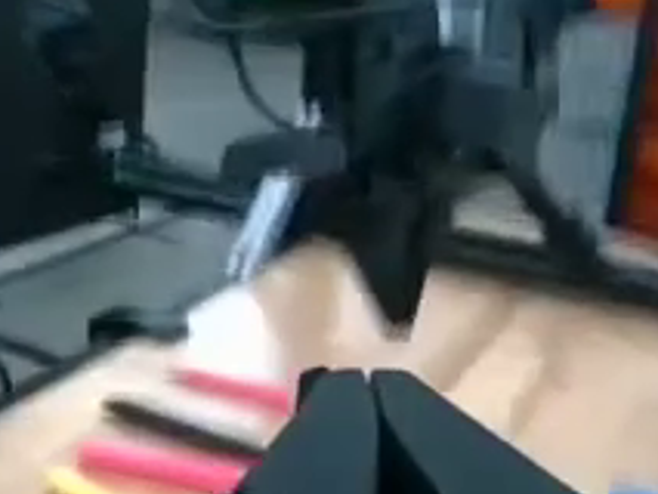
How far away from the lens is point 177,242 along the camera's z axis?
3095 mm

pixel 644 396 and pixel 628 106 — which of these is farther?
pixel 628 106

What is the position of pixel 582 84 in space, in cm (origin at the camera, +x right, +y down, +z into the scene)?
(60.6, -39.1, 245.2)

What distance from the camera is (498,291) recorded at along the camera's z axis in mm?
734

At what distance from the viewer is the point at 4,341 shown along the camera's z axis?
231.2 centimetres

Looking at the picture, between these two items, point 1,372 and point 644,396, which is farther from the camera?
point 644,396

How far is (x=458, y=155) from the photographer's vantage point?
0.480m

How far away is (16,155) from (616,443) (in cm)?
239.4

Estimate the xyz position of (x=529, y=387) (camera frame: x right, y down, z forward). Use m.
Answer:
(0.115, 0.081, 0.586)

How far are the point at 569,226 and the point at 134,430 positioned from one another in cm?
37.1

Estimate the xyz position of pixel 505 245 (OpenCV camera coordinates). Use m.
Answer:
(0.133, -0.001, 0.774)

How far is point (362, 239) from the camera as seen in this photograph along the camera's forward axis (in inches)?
20.16

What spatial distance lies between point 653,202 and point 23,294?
1.587 metres

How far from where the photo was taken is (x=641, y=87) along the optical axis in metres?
2.348

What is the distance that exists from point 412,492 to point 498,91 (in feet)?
1.336

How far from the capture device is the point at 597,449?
52.2cm

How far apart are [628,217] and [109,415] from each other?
207.9 cm

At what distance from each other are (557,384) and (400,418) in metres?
0.523

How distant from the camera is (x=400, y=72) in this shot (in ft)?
1.558

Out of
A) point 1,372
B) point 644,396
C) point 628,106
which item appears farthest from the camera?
point 628,106

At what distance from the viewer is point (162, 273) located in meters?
2.844

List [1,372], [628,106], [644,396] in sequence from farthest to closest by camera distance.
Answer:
[628,106], [644,396], [1,372]
